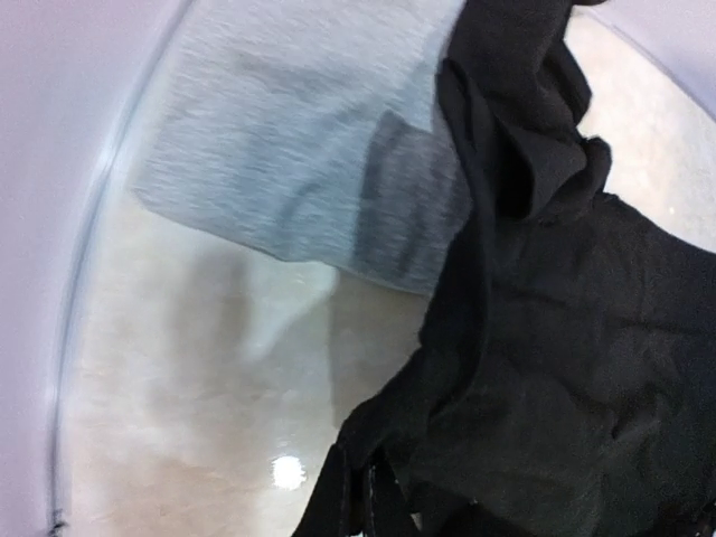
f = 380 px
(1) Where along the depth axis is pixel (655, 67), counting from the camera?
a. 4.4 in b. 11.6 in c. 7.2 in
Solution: b.
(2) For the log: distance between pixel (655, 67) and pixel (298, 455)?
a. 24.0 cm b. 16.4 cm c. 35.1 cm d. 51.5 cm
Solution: d.
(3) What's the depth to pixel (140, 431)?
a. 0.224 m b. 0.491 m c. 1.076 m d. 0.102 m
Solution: a.
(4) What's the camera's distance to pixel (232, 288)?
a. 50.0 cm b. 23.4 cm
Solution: b.
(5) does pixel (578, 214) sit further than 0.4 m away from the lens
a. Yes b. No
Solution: b.
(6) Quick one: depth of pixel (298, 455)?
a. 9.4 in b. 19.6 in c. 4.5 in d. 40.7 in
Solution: a.
